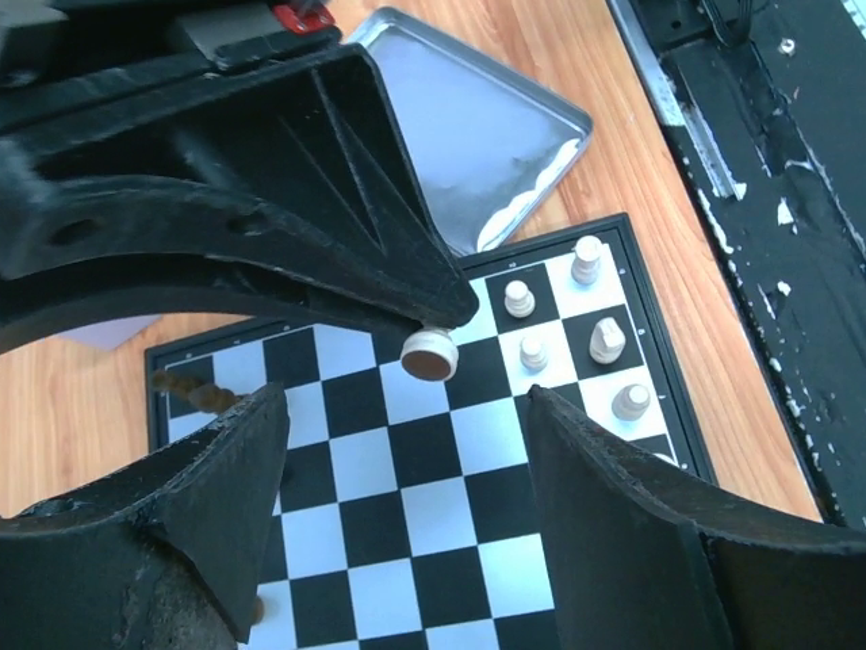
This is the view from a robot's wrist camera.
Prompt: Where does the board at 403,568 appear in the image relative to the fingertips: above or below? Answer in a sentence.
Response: In the image, the board at 403,568 is below the fingertips.

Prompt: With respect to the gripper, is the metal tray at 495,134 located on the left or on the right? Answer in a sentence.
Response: To bring the tool in line with the metal tray at 495,134, nudge it right.

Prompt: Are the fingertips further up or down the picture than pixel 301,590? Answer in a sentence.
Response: In the picture, the fingertips appear further up.

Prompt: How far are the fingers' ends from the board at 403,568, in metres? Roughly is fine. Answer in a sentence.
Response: The distance from the fingertips to the board at 403,568 is 0.19 metres.

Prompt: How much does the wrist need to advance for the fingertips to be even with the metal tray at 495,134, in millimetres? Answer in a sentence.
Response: Along the tool axis, the metal tray at 495,134 sits beyond the tool tip by 261 millimetres.

